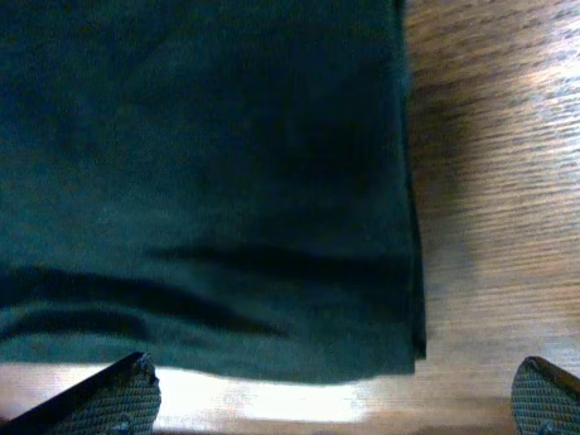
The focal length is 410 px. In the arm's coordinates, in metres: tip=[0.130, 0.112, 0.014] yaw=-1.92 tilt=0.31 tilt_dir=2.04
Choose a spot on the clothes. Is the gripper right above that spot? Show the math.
Clothes: at (175, 177)
Spot straight below the gripper: (352, 306)
Gap right in the image ≈ -0.044 m
Gap up in the image ≈ 0.035 m
Image right, in the arm's axes = (cos(yaw), sin(yaw)) = (cos(-1.92), sin(-1.92)) = (-0.342, -0.940)
Image up, in the arm's axes = (-sin(yaw), cos(yaw)) = (0.940, -0.342)
Move = gap right × image right + gap up × image up = -0.044 × (-0.342, -0.940) + 0.035 × (0.940, -0.342) = (0.048, 0.029) m
Goal = tip + move = (0.130, 0.112) + (0.048, 0.029) = (0.178, 0.141) m
Length of the move = √(0.048² + 0.029²) = 0.056 m
Lined up (within 0.02 m)? 0.056 ≥ 0.02, so no
